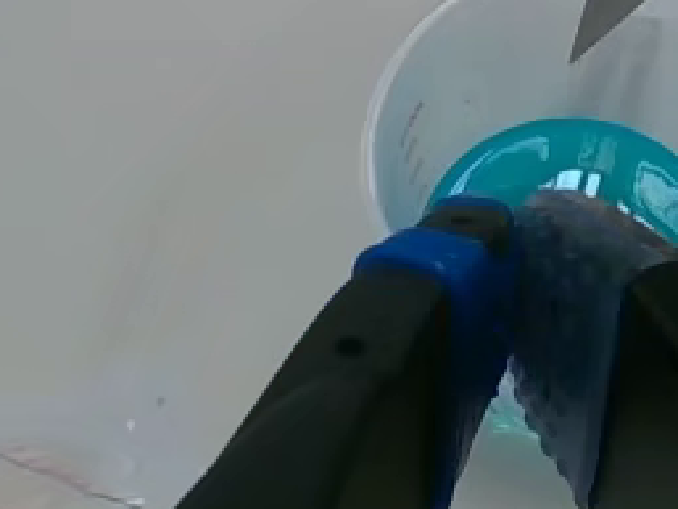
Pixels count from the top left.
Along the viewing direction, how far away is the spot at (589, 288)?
about 109 millimeters

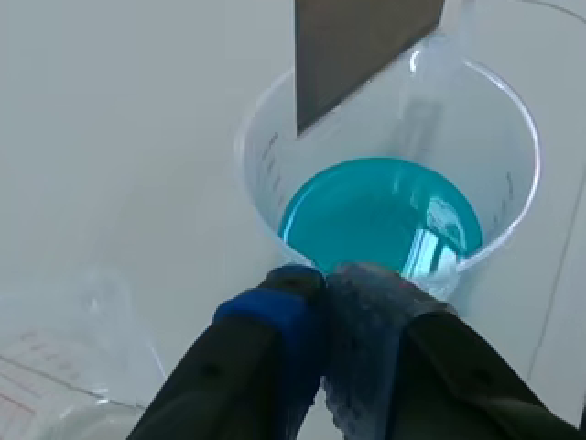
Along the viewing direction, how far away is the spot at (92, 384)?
about 281 millimeters

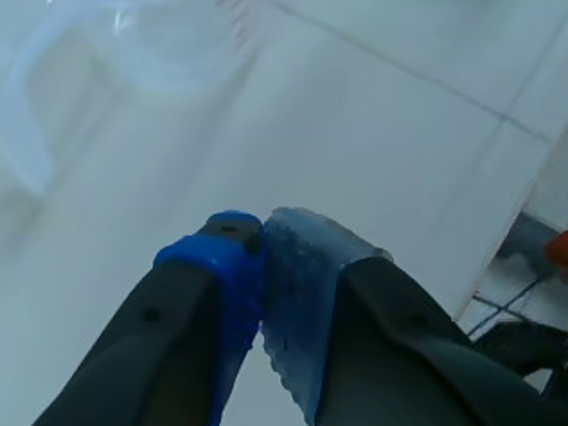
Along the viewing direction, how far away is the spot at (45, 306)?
about 253 millimeters

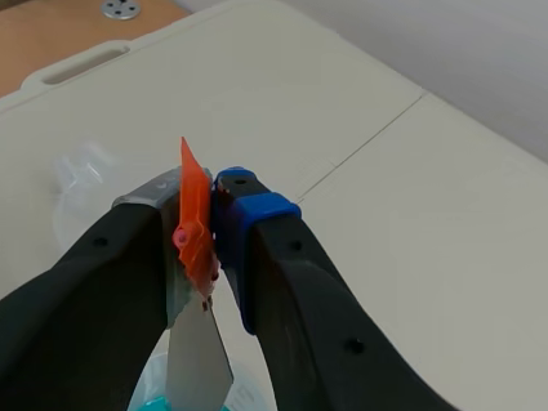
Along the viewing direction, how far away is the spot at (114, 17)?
about 923 millimeters

